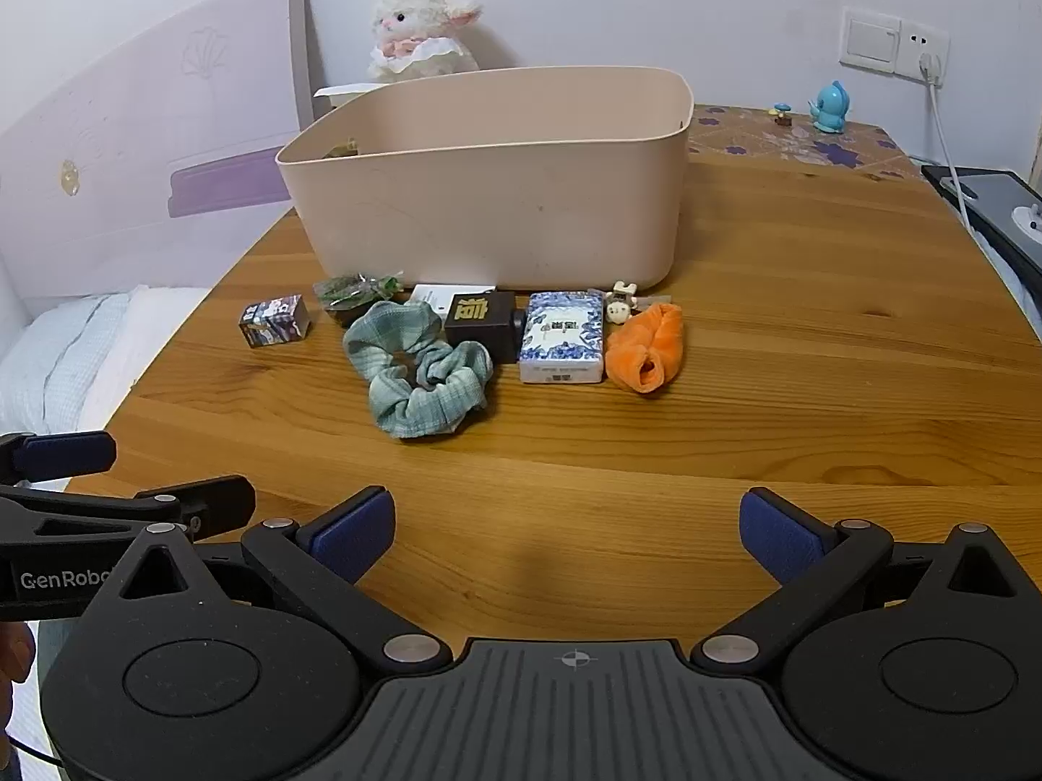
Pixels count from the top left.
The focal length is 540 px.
### To put a marker next to the blue figurine on the side nearest the green scrunchie, should it go on the right or left of the blue figurine in the photo?
Left

### If they were matching objects, which would take up fewer pixels in this wrist-camera shot, the blue figurine or the green scrunchie?
The blue figurine

### For an observer way out past the blue figurine and the green scrunchie, facing the camera, which would be the foreground object, the green scrunchie or the blue figurine?
The blue figurine

### Suppose a half-photo thumbnail must include the blue figurine. Which half, left or right, should it show?
Right

